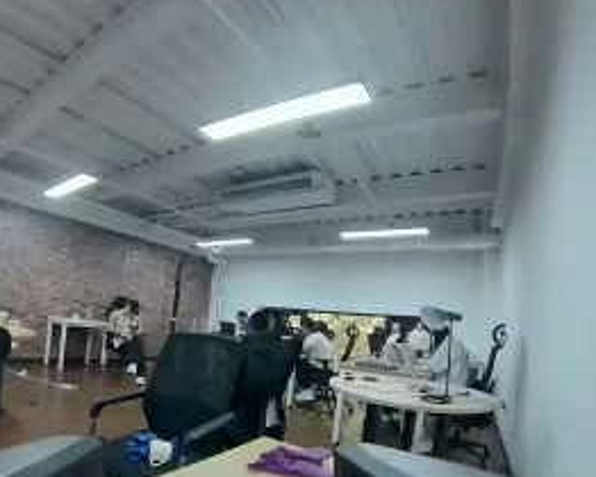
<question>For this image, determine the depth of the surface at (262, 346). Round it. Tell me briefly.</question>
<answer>The surface at (262, 346) sits 6 ft from the camera.</answer>
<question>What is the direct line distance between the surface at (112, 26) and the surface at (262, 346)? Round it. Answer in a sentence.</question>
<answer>The distance of the surface at (112, 26) from the surface at (262, 346) is about 7 ft.</answer>
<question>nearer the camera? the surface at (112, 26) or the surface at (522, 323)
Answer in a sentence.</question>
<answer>Between the surface at (112, 26) and the surface at (522, 323), the one closer to the camera is the surface at (112, 26).</answer>
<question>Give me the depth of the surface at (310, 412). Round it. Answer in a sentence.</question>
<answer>The range from the camera to the surface at (310, 412) is 13 ft.</answer>
